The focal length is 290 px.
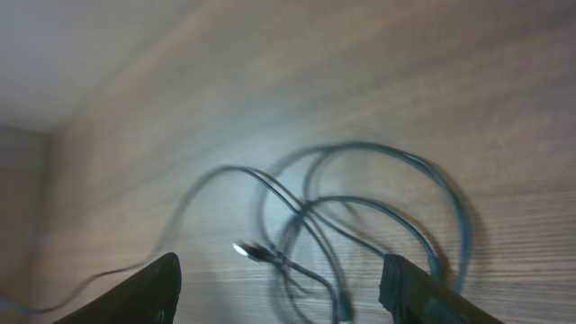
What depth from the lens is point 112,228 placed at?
1.619ft

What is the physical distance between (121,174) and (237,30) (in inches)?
12.68

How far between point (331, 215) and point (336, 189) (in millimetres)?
23

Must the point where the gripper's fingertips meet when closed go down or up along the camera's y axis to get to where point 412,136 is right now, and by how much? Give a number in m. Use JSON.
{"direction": "up", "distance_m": 0.054}

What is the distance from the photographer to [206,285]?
1.103 ft

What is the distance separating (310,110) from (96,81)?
0.543 meters

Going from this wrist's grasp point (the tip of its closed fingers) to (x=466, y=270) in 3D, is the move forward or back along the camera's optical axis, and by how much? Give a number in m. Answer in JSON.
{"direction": "forward", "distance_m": 0.097}

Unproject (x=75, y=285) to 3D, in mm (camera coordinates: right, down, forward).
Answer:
(-400, 237, 550)

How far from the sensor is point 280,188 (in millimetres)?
294

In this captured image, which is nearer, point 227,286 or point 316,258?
point 316,258

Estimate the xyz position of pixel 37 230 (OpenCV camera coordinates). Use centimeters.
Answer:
(-62.5, 17.5, 72.8)

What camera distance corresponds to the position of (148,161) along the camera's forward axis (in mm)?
453

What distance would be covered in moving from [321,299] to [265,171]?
0.133 m

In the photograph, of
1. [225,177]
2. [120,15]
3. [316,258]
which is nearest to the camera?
[316,258]

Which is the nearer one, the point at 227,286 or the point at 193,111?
the point at 227,286

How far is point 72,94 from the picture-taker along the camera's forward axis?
2.122ft

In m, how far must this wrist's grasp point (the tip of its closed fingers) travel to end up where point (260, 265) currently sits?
0.213

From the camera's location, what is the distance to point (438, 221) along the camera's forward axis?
205mm

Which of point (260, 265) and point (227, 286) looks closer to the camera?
point (260, 265)

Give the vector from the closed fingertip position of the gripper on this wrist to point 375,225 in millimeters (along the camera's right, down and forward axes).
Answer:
(72, 16, 137)

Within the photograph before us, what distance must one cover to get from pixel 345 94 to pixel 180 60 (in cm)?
29.2

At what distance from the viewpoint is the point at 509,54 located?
0.639 ft

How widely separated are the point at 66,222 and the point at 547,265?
2.542ft

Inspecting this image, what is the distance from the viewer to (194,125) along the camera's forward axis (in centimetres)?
39.5

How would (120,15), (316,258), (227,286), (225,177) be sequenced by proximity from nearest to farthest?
1. (316,258)
2. (227,286)
3. (225,177)
4. (120,15)

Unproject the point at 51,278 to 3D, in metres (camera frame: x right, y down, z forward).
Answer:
(-0.504, 0.253, 0.624)

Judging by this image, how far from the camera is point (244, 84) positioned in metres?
0.349
